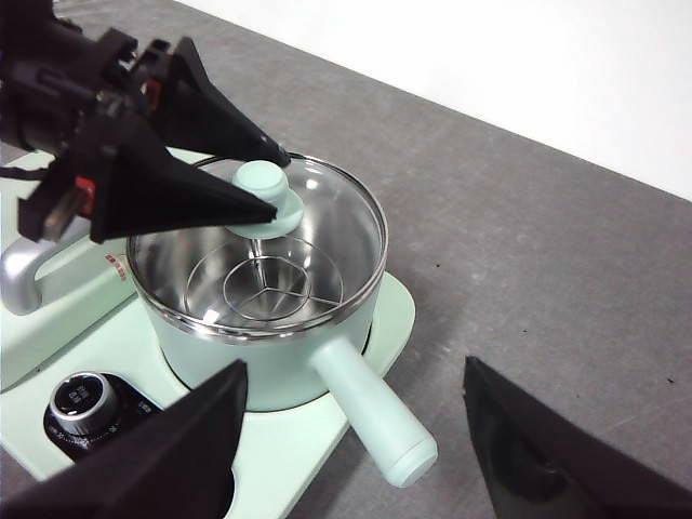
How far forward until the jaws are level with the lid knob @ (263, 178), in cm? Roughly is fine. About 16 centimetres.
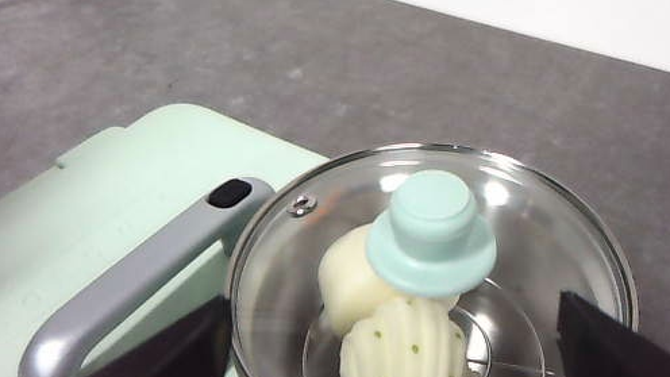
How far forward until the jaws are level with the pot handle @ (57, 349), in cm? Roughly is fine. About 9 centimetres.
